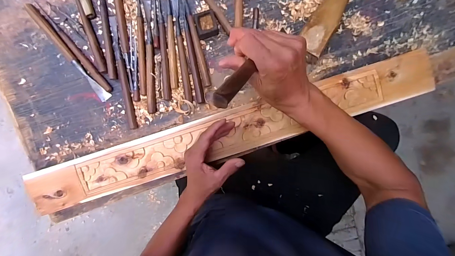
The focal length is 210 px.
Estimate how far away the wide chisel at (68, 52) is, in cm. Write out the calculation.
Edge pixels: (30, 3), (110, 97)
Real size ≈ 27.7 cm
Size in pixels = √((110 - 30)² + (97 - 3)²) = 123 px
Distance from the camera = focal length · real size / size in pixels = 210 · 27.7 / 123 = 47.3 cm
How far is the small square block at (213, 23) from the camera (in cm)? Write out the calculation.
Edge pixels: (203, 11), (210, 37)
Real size ≈ 6.0 cm
Size in pixels = √((210 - 203)² + (37 - 11)²) = 27 px
Distance from the camera = focal length · real size / size in pixels = 210 · 6.0 / 27 = 46.7 cm
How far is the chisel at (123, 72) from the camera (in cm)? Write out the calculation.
Edge pixels: (110, 16), (133, 129)
Real size ≈ 25.7 cm
Size in pixels = √((133 - 110)² + (129 - 16)²) = 115 px
Distance from the camera = focal length · real size / size in pixels = 210 · 25.7 / 115 = 46.9 cm
